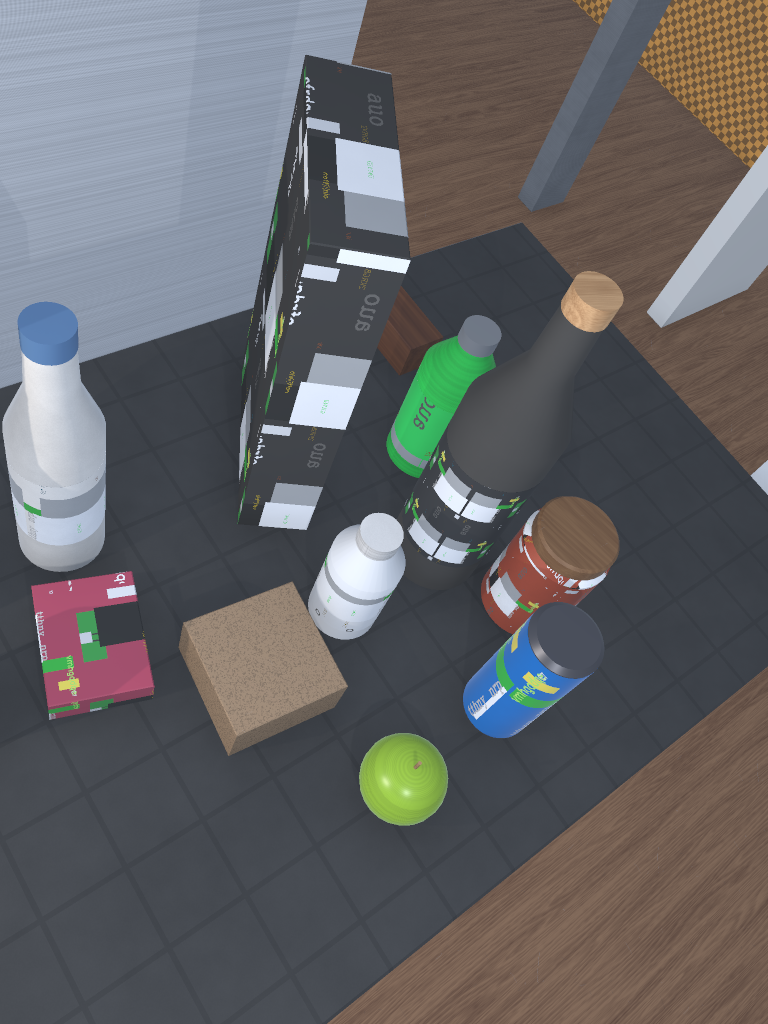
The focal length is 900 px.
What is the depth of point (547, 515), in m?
0.65
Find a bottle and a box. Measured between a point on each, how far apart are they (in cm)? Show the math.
Bottle: at (440, 392), depth: about 68.9 cm
Box: at (92, 644), depth: about 60.1 cm
Gap in the image plane: about 29.9 cm
Depth gap = 68.9 - 60.1 = 8.8 cm
Total distance = sqrt(gap in the image plane^2 + depth gap^2) = sqrt(29.9^2 + 8.8^2) = 31.2 cm
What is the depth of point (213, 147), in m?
1.12
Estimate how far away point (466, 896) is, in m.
0.61
